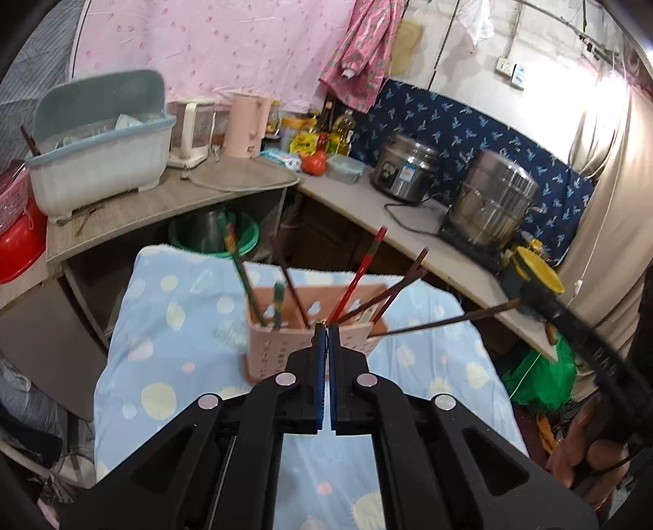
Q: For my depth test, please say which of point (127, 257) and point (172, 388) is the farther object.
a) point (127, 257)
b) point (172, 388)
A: a
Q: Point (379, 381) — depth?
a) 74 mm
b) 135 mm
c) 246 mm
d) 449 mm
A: a
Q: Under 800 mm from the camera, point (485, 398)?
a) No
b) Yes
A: b
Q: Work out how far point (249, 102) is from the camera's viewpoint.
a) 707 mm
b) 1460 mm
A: a
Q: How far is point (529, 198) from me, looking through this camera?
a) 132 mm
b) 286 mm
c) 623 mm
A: c
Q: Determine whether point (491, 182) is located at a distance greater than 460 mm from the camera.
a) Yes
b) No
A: a
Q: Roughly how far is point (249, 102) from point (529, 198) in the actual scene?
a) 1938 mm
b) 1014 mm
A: b
